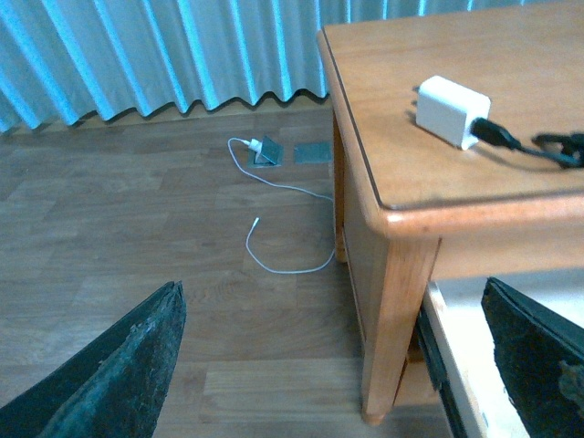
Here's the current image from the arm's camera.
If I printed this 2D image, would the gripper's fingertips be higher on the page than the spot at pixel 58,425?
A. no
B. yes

B. yes

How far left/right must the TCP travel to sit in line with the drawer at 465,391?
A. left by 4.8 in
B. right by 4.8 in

B. right by 4.8 in

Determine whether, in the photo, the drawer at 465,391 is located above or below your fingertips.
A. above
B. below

B. below

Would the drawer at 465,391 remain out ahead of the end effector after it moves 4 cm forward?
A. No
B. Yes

B. Yes

